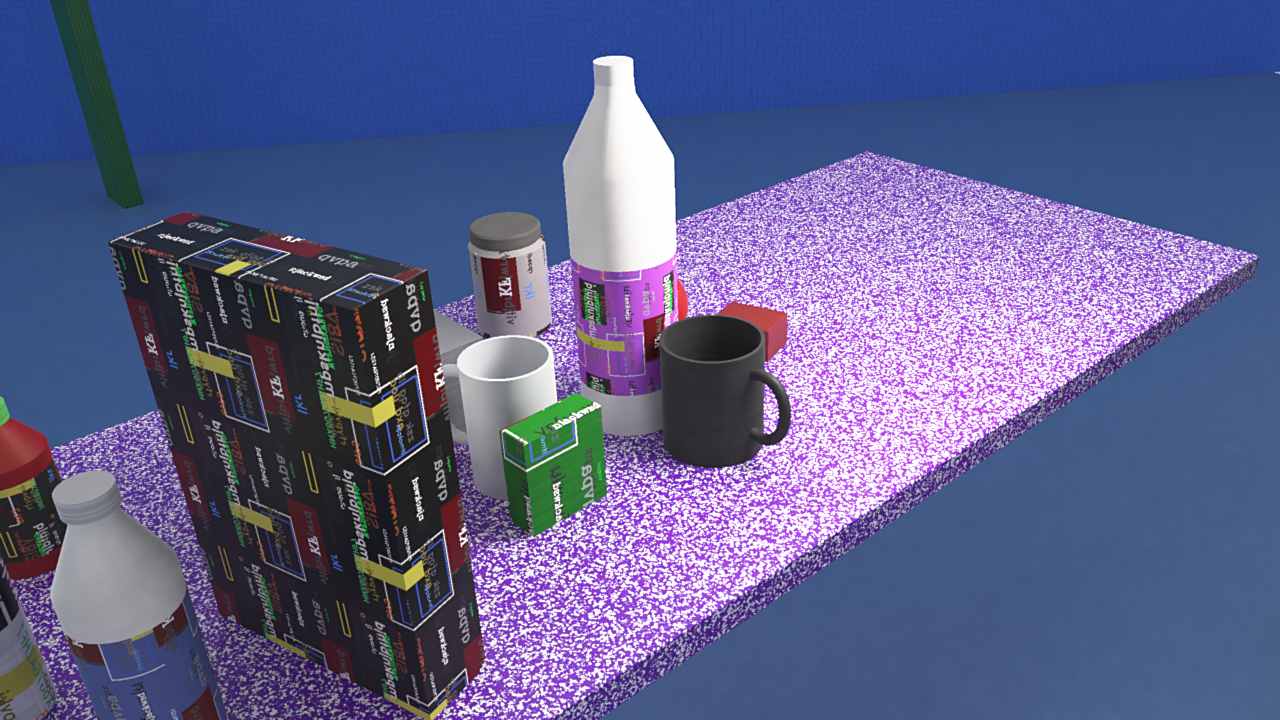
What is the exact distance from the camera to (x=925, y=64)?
4.248m

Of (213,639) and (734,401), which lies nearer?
(213,639)

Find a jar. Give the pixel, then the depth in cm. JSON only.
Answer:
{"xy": [509, 275], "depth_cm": 105.2}

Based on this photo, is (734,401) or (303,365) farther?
(734,401)

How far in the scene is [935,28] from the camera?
4.185 meters

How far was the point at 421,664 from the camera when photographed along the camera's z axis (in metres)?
0.638

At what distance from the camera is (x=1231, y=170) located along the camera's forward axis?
3.443 meters

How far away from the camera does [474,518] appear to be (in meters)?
0.840

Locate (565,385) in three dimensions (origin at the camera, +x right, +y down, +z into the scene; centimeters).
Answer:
(-7.0, 2.4, 101.5)

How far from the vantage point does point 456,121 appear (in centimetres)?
415.3

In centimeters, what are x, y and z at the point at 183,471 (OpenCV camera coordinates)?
(-29.2, 7.1, 69.0)

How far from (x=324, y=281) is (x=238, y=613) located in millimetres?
301

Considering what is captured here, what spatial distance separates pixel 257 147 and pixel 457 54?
845 millimetres

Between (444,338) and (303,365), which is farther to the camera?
(444,338)

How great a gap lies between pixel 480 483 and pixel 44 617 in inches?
12.61

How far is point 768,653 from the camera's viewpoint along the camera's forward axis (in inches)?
65.57

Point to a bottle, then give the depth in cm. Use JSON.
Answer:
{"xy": [621, 251], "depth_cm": 85.1}

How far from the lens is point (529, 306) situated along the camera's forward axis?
1.075 meters

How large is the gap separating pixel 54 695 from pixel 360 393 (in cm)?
32.7
